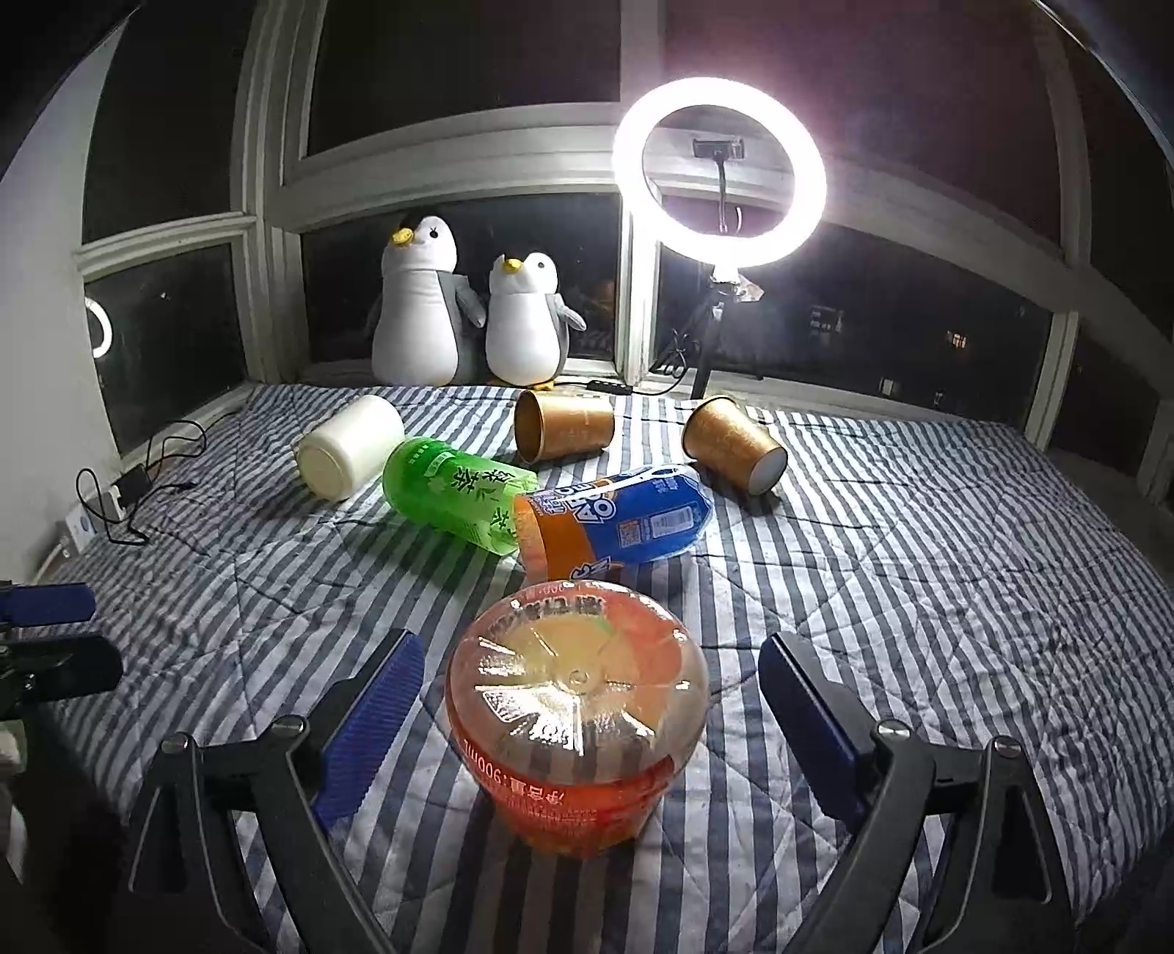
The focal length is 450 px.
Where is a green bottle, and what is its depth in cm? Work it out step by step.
Location: (446, 488)
Edges: (443, 530), (470, 453)
Span in the image = sqrt((470 - 443)^2 + (530 - 453)^2) = 82 px
Real span ≈ 6.0 cm
Depth = focal length * real span / span in the image = 450 * 6.0 / 82 = 32.9 cm
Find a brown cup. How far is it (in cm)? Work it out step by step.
Location: (723, 439)
Edges: (693, 411), (773, 486)
Span in the image = sqrt((773 - 693)^2 + (486 - 411)^2) = 110 px
Real span ≈ 10.3 cm
Depth = focal length * real span / span in the image = 450 * 10.3 / 110 = 42.1 cm
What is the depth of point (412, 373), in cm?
63.3
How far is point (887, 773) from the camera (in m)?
0.06
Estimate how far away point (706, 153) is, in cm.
45.8
